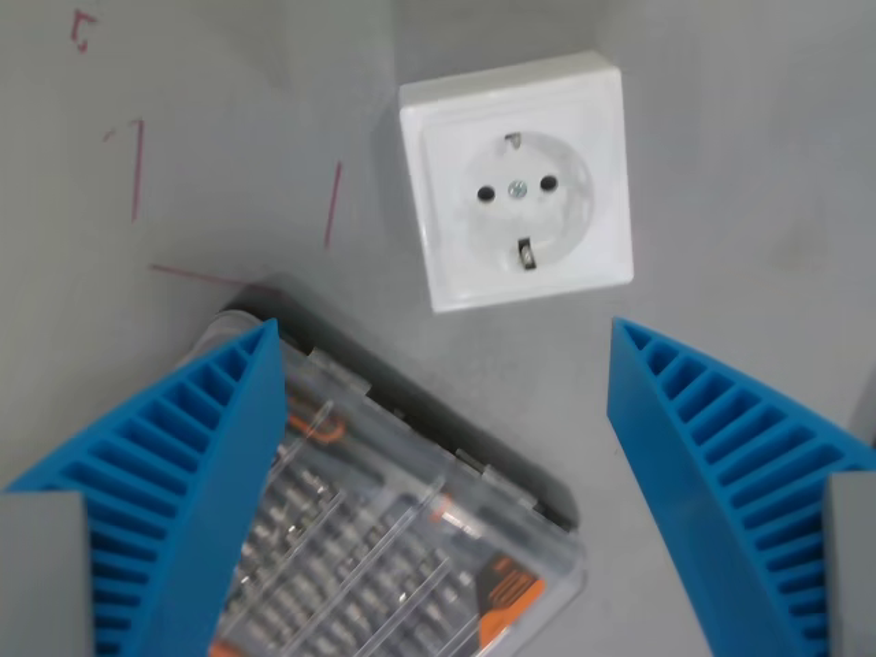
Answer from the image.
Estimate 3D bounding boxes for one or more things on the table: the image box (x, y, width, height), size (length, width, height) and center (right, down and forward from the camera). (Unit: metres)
white power socket: [400, 52, 232, 260]; [0.063, 0.060, 0.049]; [0.023, -0.048, 0.258] m

